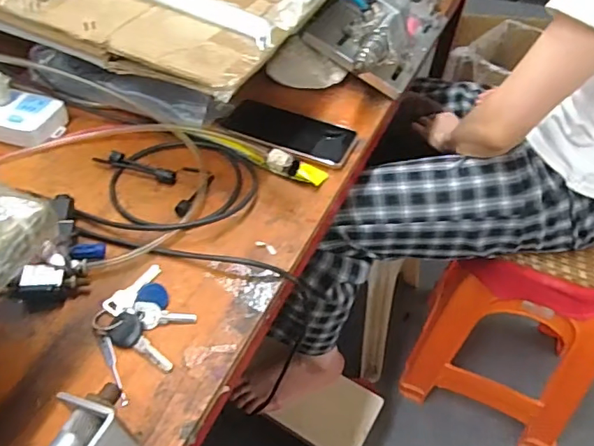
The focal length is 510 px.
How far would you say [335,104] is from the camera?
700mm

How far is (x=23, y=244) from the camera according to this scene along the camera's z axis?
0.342 metres

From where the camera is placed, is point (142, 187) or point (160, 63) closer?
point (160, 63)

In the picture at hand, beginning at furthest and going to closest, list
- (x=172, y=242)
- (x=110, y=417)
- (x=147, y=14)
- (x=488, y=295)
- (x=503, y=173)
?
(x=488, y=295) > (x=503, y=173) > (x=147, y=14) > (x=172, y=242) > (x=110, y=417)

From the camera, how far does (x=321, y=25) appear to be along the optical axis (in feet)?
2.350

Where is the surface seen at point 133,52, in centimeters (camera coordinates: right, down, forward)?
(-16.9, -17.6, 52.3)

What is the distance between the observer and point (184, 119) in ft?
2.014

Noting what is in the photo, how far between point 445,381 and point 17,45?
967 mm

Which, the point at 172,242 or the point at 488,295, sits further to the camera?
the point at 488,295

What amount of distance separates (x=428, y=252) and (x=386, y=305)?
35.4 centimetres

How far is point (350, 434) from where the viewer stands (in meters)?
0.914

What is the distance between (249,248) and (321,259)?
0.189 meters

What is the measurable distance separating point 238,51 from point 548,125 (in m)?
0.445

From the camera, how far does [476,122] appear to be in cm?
67.0

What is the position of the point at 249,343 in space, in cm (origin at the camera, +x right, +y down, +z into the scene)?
(-4.3, 10.9, 45.8)

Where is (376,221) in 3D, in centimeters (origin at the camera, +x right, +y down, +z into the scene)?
(10.6, -0.2, 67.6)

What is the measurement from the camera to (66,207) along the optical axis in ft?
1.669

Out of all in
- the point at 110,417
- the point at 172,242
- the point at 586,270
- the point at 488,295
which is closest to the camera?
the point at 110,417

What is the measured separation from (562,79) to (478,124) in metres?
0.111

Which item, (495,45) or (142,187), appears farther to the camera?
(495,45)

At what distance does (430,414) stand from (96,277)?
0.893 m

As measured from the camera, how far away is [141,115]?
2.056 ft

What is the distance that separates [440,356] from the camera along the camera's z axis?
103.5cm
